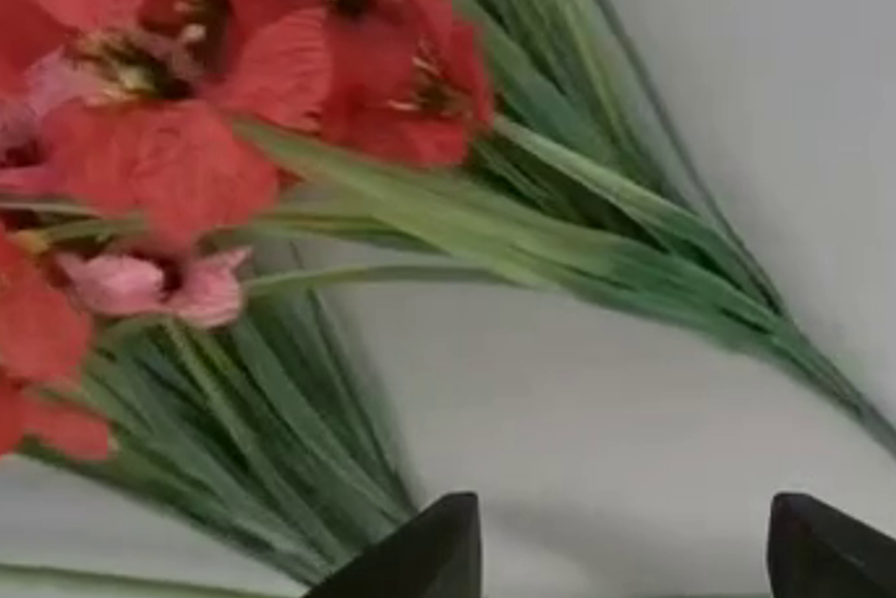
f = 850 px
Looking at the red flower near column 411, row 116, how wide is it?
approximately 2.0cm
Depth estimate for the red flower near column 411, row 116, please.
approximately 13.8cm
